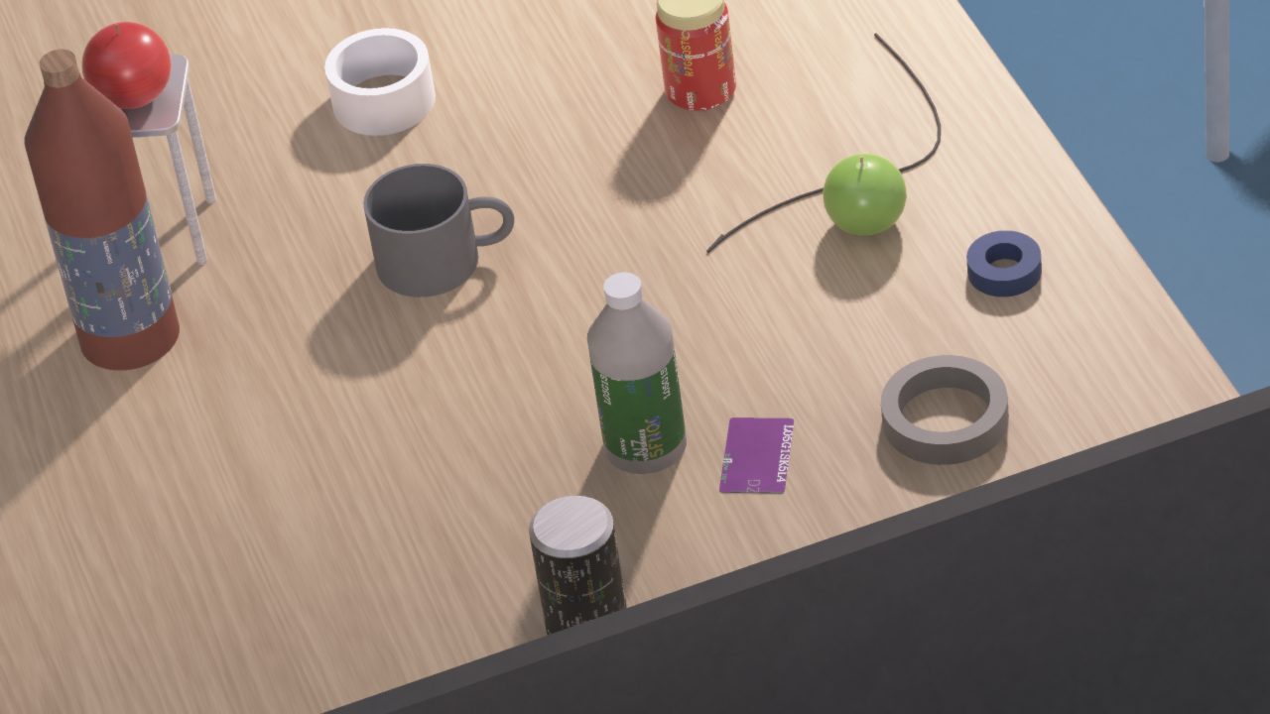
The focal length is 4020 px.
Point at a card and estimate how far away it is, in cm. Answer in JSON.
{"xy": [756, 455], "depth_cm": 331.6}
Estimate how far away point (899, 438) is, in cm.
329.0
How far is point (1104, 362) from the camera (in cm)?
335.3
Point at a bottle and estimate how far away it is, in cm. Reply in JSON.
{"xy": [636, 380], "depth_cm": 324.1}
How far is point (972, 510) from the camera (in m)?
2.864
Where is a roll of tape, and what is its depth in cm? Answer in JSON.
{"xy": [945, 441], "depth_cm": 327.2}
